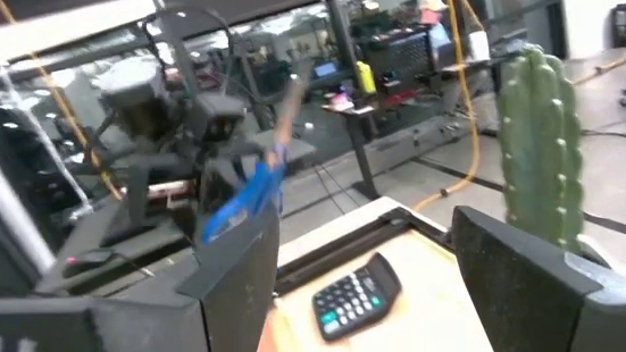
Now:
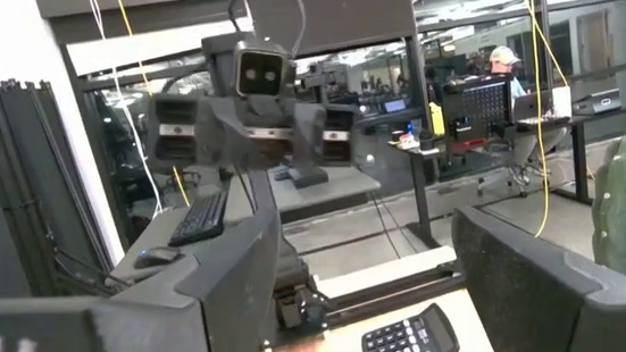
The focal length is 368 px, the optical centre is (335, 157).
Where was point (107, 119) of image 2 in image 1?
[8, 124]
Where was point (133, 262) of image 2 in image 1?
[62, 271]
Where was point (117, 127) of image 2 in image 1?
[24, 132]
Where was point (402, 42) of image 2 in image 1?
[323, 3]
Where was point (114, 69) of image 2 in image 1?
[0, 66]
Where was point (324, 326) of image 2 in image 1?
[274, 294]
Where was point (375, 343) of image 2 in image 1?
[325, 300]
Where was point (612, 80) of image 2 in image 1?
[522, 21]
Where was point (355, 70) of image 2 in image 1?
[281, 39]
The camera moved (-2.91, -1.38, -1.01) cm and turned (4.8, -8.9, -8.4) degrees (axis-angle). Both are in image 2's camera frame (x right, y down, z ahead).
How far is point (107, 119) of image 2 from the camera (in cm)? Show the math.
In image 1: (8, 124)
Lens distortion: small
Without the rotation = (8, 124) rotated by (-4.8, 8.9, 8.4) degrees = (105, 119)
Parallax in x = 105 - 107 = -2 px, too small to triangulate
Estimated depth ≈ 340.9 cm
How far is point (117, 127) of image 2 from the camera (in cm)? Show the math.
In image 1: (24, 132)
Lens distortion: small
Without the rotation = (24, 132) rotated by (-4.8, 8.9, 8.4) degrees = (117, 128)
Parallax in y = 128 - 127 = 1 px, too small to triangulate
Estimated depth ≈ 343.5 cm
